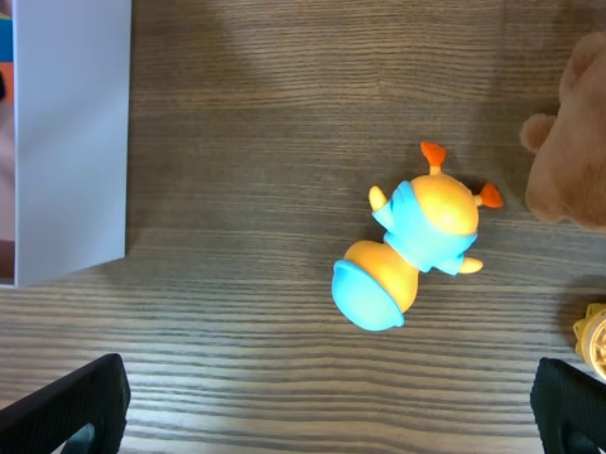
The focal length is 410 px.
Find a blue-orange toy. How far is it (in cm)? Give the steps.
Position in the image: (428, 216)
Opposite edges: (339, 306), (468, 190)
Span in pixels = sqrt((468 - 339)^2 + (306 - 190)^2) = 173 px
Actual span: about 10.0 cm
Depth = focal length * actual span / span in pixels = 410 * 10.0 / 173 = 23.7 cm
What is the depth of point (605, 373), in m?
0.242
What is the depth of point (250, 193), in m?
0.282
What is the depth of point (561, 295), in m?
0.266
